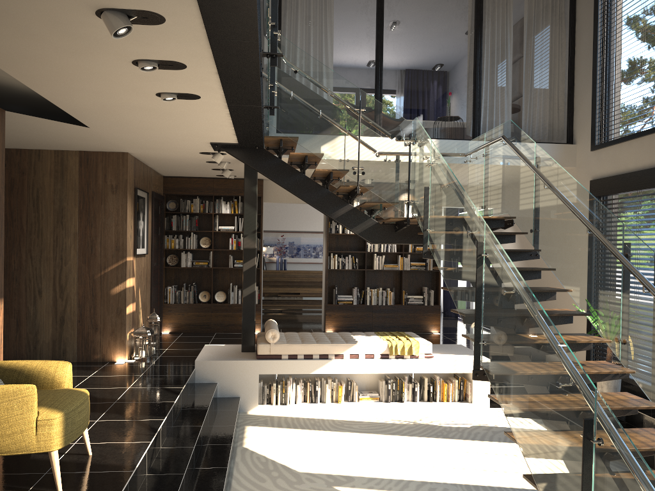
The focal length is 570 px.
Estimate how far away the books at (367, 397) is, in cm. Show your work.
Endpoints: (358, 397), (379, 397)
True size ~ 26.7 cm
Size in pixels = 379 - 358 = 21 px
Distance = focal length * true size / size in pixels = 570 * 26.7 / 21 = 724.7 cm
